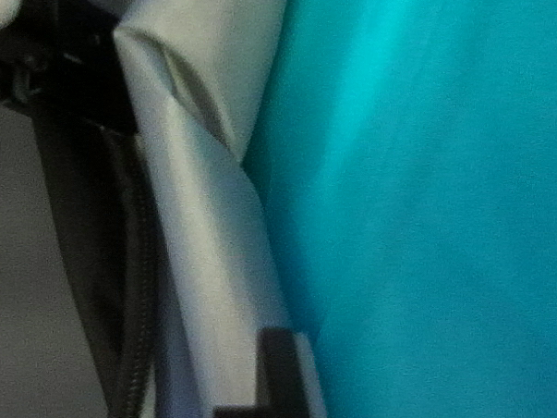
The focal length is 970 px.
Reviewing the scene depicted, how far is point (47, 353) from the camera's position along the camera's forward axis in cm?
62.9

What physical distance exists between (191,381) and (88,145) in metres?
0.07

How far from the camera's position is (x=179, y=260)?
0.24 meters

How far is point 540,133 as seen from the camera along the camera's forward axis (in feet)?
0.65

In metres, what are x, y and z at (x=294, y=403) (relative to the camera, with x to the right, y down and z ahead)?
(0.002, 0.025, 0.121)

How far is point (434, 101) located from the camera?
223 mm

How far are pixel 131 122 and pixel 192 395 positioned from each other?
0.07 metres

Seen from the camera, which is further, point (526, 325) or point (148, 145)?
point (148, 145)

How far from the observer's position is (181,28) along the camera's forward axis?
0.24 metres

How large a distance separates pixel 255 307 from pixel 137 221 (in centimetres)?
4.1

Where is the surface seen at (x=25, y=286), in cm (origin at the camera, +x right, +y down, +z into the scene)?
(-17.1, 5.2, 63.9)

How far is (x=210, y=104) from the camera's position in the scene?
246 millimetres

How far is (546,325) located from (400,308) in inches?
1.77

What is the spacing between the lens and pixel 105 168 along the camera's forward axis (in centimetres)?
25.5

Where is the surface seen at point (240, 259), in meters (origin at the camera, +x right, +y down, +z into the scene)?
(-0.010, 0.012, 0.238)

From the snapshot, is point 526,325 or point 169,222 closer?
point 526,325

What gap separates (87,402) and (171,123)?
1.420ft

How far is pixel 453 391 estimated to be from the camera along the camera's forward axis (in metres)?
0.22

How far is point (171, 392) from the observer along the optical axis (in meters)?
0.25

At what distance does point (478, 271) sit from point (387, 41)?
60 millimetres
